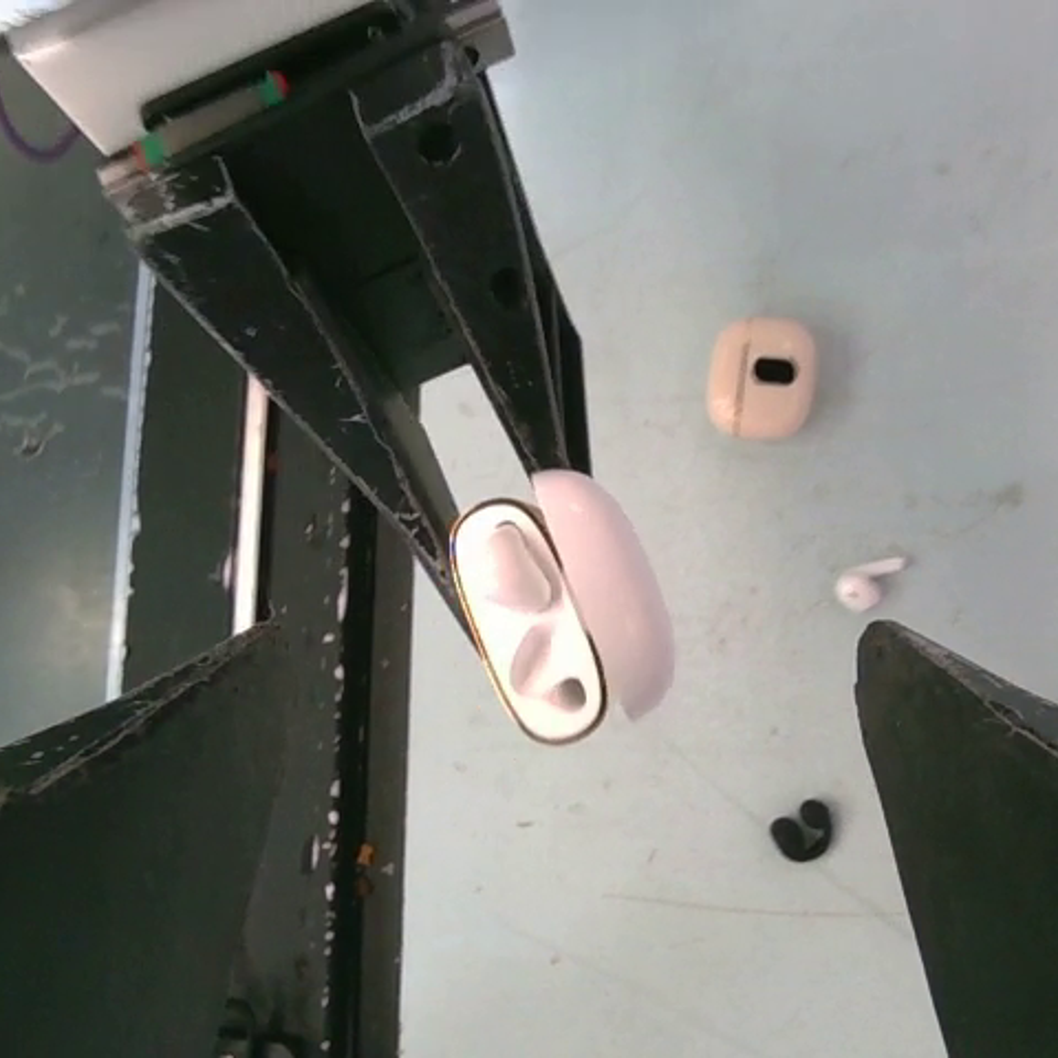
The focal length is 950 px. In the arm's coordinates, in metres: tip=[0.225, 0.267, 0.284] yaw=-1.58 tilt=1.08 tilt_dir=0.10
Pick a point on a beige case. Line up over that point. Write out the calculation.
Beige case: at (759, 395)
Going straight down, the gripper lands at: (607, 653)
Offset right in the picture ≈ 0.027 m
Offset up in the picture ≈ 0.119 m
Picture right, in the arm's axes = (cos(yaw), sin(yaw)) = (cos(-1.58), sin(-1.58)) = (-0.009, -1.000)
Picture up, in the arm's axes = (-sin(yaw), cos(yaw)) = (1.000, -0.009)
Move = offset right × picture right + offset up × picture up = 0.027 × (-0.009, -1.000) + 0.119 × (1.000, -0.009) = (0.119, -0.028) m
Target = tip + move = (0.225, 0.267) + (0.119, -0.028) = (0.344, 0.239) m
Length of the move = √(0.119² + (-0.028)²) = 0.122 m
Lined up before the move (within 0.02 m)? 0.122 ≥ 0.02, so no
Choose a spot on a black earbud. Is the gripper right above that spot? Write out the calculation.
Black earbud: at (805, 836)
Going straight down, the gripper lands at: (607, 653)
Offset right in the picture ≈ 0.037 m
Offset up in the picture ≈ -0.065 m
Picture right, in the arm's axes = (cos(yaw), sin(yaw)) = (cos(-1.58), sin(-1.58)) = (-0.009, -1.000)
Picture up, in the arm's axes = (-sin(yaw), cos(yaw)) = (1.000, -0.009)
Move = offset right × picture right + offset up × picture up = 0.037 × (-0.009, -1.000) + (-0.065) × (1.000, -0.009) = (-0.065, -0.036) m
Target = tip + move = (0.225, 0.267) + (-0.065, -0.036) = (0.160, 0.231) m
Length of the move = √((-0.065)² + (-0.036)²) = 0.074 m
Lined up (within 0.02 m)? 0.074 ≥ 0.02, so no
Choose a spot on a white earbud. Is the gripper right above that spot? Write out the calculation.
White earbud: at (858, 585)
Going straight down, the gripper lands at: (607, 653)
Offset right in the picture ≈ 0.064 m
Offset up in the picture ≈ 0.039 m
Picture right, in the arm's axes = (cos(yaw), sin(yaw)) = (cos(-1.58), sin(-1.58)) = (-0.009, -1.000)
Picture up, in the arm's axes = (-sin(yaw), cos(yaw)) = (1.000, -0.009)
Move = offset right × picture right + offset up × picture up = 0.064 × (-0.009, -1.000) + 0.039 × (1.000, -0.009) = (0.038, -0.064) m
Target = tip + move = (0.225, 0.267) + (0.038, -0.064) = (0.263, 0.203) m
Length of the move = √(0.038² + (-0.064)²) = 0.074 m
Lined up (within 0.02 m)? 0.074 ≥ 0.02, so no
